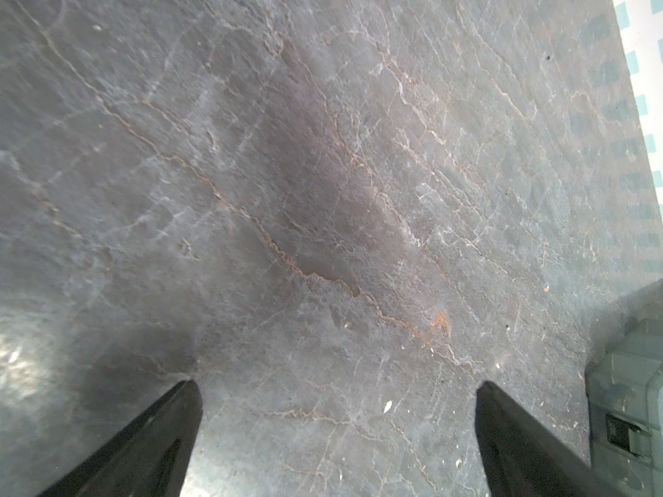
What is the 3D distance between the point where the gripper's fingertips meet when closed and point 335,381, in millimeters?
48

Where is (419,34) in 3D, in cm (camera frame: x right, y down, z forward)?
(5.5, -12.4, 16.8)

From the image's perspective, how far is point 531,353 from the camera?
23.4 centimetres

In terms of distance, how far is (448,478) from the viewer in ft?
0.602

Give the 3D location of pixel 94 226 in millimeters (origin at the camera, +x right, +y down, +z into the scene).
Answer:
(-80, -7, 94)

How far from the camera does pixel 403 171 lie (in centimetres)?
16.3

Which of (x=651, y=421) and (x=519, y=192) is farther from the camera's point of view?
(x=651, y=421)

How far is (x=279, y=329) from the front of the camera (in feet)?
0.415

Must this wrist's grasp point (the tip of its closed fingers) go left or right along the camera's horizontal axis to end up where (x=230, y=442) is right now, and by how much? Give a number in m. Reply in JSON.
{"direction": "left", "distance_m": 0.042}

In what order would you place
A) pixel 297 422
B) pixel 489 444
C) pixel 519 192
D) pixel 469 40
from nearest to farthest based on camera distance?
pixel 489 444, pixel 297 422, pixel 469 40, pixel 519 192

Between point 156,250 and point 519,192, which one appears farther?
point 519,192

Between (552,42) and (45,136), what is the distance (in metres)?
0.371

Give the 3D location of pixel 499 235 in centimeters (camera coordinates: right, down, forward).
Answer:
(12.9, -0.9, 21.1)

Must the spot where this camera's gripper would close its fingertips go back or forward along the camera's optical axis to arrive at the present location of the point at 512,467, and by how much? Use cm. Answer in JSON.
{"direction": "back", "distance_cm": 2.2}

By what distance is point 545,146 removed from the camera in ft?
0.806

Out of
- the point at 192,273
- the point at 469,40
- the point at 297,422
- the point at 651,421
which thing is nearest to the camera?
the point at 192,273

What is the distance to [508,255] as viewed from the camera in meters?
0.216

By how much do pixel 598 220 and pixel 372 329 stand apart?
323 millimetres

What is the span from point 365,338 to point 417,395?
0.178ft

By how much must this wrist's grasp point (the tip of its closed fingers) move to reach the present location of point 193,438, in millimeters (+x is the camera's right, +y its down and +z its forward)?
(-50, 16, 7)

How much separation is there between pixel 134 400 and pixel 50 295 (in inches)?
1.69

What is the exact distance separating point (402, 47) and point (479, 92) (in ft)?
0.248

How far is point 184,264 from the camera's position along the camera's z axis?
0.354 feet

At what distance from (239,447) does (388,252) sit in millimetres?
111

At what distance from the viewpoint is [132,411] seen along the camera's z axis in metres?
0.101

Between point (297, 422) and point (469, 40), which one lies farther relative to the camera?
point (469, 40)

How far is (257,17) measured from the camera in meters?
0.120
